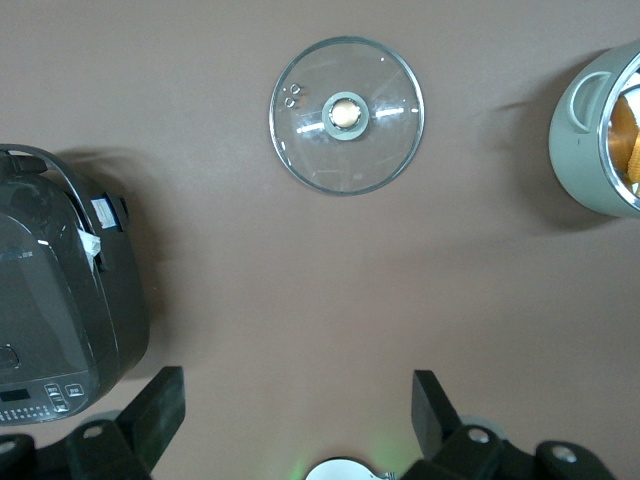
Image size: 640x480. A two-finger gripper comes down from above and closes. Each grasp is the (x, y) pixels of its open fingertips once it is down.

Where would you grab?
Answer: [[316, 113], [373, 120]]

